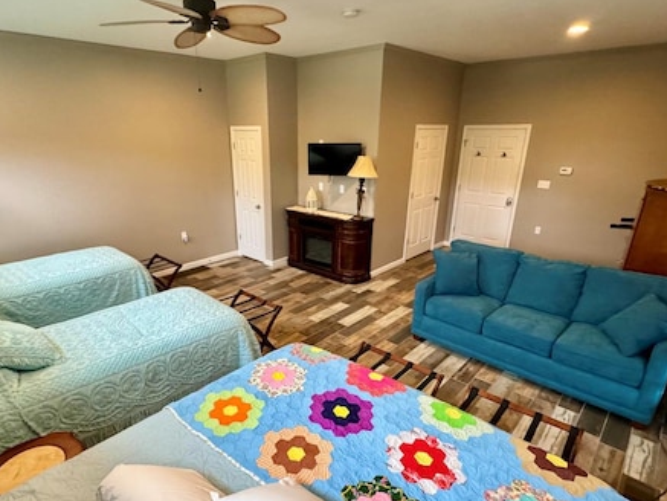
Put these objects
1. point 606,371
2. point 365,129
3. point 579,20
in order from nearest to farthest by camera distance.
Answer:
point 606,371
point 579,20
point 365,129

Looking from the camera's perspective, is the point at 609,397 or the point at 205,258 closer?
the point at 609,397

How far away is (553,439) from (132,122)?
492cm

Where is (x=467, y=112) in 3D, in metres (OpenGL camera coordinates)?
(1.88, 1.93, -5.81)

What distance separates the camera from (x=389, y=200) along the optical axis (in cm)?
493

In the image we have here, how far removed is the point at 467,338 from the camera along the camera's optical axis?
3.14 m

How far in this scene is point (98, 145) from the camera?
4114mm

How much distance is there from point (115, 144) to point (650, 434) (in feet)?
17.5

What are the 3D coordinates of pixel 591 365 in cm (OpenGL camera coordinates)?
(169, -78, -261)

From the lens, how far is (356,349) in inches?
130

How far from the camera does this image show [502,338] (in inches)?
117

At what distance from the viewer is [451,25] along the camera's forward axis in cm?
357

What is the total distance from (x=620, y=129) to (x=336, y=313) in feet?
12.6

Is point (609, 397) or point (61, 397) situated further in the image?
point (609, 397)

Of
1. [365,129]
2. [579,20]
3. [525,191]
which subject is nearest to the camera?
[579,20]

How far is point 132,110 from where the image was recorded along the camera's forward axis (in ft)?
14.1

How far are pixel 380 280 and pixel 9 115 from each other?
4271 millimetres

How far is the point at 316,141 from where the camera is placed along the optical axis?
5124 mm

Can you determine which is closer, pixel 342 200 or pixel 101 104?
pixel 101 104

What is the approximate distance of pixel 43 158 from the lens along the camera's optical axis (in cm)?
376

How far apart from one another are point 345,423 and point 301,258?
376 centimetres

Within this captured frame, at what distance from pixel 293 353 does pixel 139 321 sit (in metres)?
1.07

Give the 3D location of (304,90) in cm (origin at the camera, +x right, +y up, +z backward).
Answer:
(-40, 201, -507)
